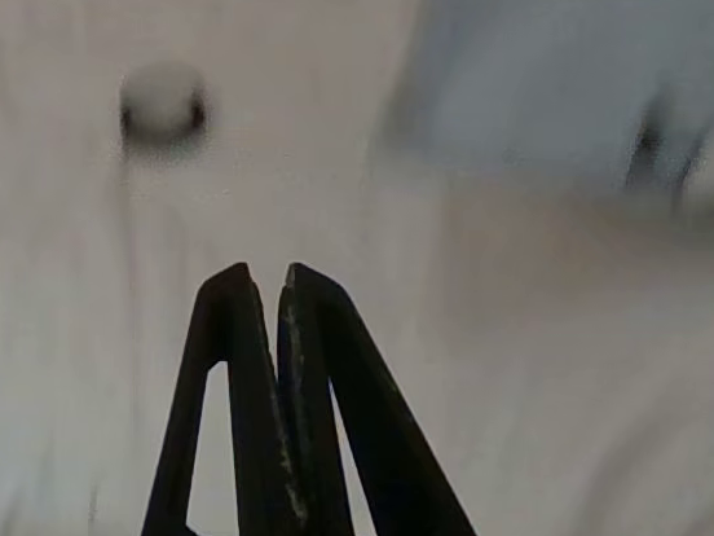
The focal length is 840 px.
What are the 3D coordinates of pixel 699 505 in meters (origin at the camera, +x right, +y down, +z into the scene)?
(0.108, 0.077, 0.283)

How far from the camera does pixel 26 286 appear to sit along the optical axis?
15.00 inches

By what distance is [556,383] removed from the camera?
30.6cm

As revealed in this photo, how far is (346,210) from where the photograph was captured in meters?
0.461

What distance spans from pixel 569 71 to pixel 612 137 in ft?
0.073

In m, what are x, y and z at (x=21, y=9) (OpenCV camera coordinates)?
(-0.269, -0.208, 0.643)

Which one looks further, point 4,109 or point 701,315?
point 4,109

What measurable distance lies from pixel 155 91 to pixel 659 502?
1.348 ft

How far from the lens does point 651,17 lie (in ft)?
0.834

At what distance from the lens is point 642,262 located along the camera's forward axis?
318mm

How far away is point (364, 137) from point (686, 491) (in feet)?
1.012

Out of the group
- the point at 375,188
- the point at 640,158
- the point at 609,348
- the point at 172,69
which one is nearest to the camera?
the point at 640,158

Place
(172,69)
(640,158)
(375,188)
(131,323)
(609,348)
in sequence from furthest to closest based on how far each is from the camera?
(172,69) → (375,188) → (131,323) → (609,348) → (640,158)

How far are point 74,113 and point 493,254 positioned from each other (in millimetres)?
298

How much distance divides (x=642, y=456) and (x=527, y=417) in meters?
0.039

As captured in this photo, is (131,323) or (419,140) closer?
(419,140)

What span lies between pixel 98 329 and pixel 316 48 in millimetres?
348

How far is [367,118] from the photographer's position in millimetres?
556

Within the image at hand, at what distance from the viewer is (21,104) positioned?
52.1 cm

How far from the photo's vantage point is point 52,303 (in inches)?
14.78

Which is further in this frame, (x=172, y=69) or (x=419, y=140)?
(x=172, y=69)

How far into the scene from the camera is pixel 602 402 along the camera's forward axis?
296mm

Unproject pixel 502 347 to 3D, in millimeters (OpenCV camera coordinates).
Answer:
(53, 30, 327)
